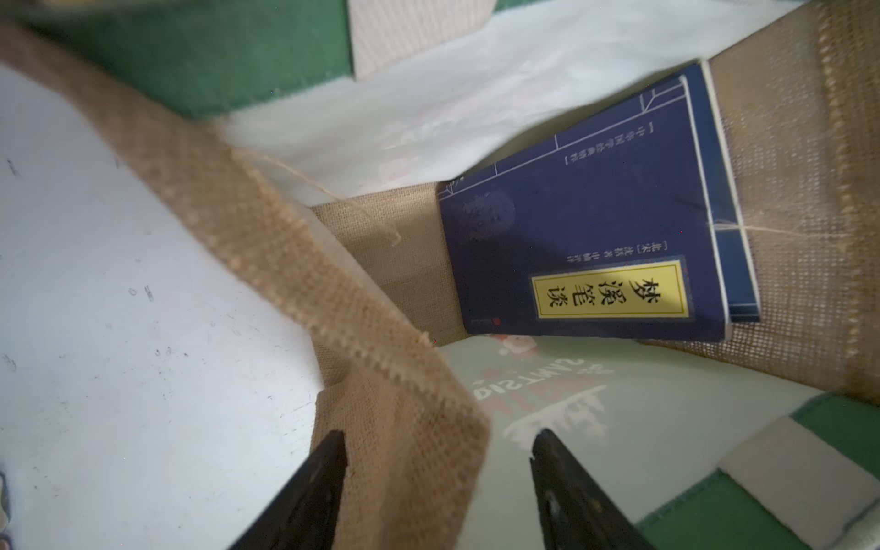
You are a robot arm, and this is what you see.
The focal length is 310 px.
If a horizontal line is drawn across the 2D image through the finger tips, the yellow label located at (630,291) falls above it.
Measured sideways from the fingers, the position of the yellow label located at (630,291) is 11.7 centimeters right.
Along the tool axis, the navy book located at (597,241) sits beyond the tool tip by 11.8 centimeters.
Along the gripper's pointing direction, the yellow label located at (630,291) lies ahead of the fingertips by 9.9 centimeters.
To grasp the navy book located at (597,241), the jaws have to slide right.
